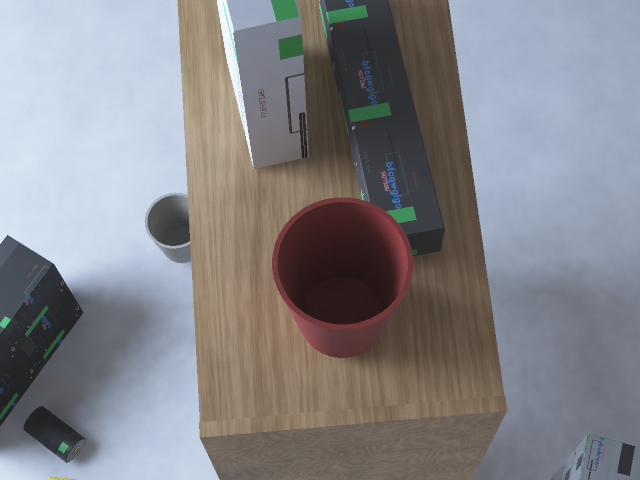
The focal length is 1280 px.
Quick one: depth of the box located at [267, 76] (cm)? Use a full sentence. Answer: As far as I can tell, the box located at [267, 76] is 72 centimeters from the camera.
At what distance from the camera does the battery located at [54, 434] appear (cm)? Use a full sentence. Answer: The camera is separated from the battery located at [54, 434] by 139 centimeters.
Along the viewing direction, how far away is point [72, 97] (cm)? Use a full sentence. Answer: In this image, the depth of point [72, 97] is roughly 157 centimeters.
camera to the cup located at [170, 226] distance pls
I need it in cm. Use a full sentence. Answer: The distance between the lens and the cup located at [170, 226] is 149 centimeters.
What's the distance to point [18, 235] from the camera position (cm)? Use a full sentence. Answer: As far as I can tell, point [18, 235] is 151 centimeters from the camera.
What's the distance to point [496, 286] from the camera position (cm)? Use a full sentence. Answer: Seen from the camera, point [496, 286] lies at a depth of 147 centimeters.
